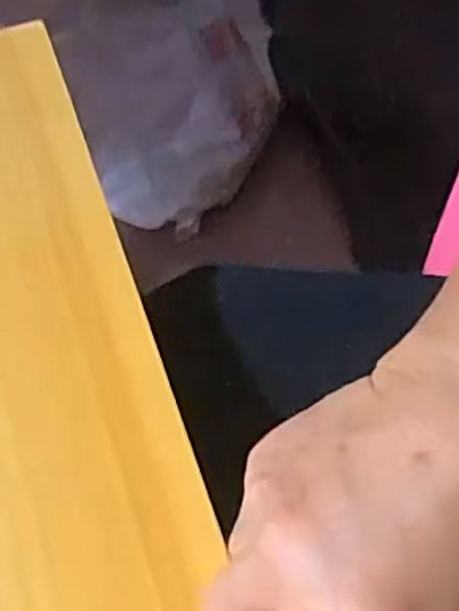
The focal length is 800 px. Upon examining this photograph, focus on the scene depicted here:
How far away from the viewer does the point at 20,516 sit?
11.14 inches

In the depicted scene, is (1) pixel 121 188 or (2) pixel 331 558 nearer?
(2) pixel 331 558

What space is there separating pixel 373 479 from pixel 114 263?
6.73 inches

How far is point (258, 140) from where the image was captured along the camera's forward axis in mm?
931

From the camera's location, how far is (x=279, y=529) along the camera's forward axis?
8.03 inches

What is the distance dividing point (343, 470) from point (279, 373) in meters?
0.169

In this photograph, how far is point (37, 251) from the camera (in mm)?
354

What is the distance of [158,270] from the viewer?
0.937 m

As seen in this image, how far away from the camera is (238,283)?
1.299ft

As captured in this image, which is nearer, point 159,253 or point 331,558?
point 331,558

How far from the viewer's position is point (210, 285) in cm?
39.5

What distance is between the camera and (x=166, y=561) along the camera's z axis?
0.896 ft

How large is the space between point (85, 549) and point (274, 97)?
729 mm

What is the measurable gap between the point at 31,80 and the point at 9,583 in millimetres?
241

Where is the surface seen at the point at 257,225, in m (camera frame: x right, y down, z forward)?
(0.033, -0.090, 0.951)

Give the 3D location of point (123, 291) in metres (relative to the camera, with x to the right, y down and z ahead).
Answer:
(-0.043, -0.005, 0.329)

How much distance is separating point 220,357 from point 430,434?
18.1 centimetres

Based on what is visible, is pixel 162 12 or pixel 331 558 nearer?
pixel 331 558

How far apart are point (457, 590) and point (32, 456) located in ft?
0.551

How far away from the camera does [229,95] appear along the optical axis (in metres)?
0.915

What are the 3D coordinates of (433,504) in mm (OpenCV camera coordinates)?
(51, 50, 196)
